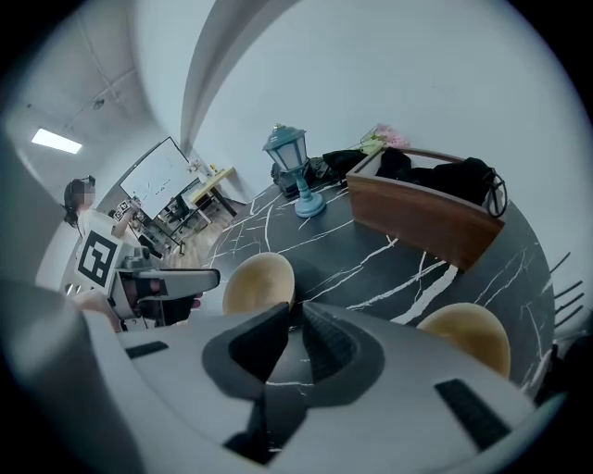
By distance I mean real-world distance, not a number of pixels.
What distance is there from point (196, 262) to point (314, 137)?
2.24m

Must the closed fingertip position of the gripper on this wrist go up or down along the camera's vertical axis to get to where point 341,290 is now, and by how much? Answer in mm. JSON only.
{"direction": "down", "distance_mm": 23}

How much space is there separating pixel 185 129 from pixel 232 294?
2.13m

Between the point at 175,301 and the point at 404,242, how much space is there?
0.33 metres

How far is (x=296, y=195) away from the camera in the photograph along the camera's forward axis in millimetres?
391

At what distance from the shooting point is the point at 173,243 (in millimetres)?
2644

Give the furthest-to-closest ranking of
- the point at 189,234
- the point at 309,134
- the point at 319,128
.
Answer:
the point at 189,234
the point at 309,134
the point at 319,128

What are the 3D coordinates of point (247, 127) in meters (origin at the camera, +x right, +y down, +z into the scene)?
(-0.315, -0.708, 0.756)

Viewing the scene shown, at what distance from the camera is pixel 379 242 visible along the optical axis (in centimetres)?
20.2

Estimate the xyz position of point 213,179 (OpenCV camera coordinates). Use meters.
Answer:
(-0.997, -0.679, 1.485)

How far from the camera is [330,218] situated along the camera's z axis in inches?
11.08

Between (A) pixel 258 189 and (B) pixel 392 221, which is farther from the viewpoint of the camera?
(A) pixel 258 189

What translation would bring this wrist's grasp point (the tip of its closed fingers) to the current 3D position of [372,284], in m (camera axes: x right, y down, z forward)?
(0.110, 0.013, 0.060)

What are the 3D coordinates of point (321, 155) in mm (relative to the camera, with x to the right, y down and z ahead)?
(124, -381, 605)

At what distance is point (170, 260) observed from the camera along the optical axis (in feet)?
7.82

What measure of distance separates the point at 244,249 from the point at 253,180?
1.20 m

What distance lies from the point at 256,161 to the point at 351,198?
104.8 cm

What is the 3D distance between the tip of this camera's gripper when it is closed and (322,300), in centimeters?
9.4

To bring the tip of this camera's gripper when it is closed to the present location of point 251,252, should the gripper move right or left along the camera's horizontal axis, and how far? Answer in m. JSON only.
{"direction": "left", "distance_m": 0.094}

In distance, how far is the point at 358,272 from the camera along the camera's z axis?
0.613 ft

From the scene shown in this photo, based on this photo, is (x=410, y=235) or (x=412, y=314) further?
(x=410, y=235)

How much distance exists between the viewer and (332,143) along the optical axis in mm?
524

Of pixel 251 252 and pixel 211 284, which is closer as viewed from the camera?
pixel 211 284

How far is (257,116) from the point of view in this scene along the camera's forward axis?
0.64 meters

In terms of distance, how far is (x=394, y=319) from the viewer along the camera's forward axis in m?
0.13

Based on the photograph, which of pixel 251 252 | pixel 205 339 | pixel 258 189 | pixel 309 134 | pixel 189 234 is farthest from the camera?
pixel 189 234

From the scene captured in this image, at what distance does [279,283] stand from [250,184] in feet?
4.72
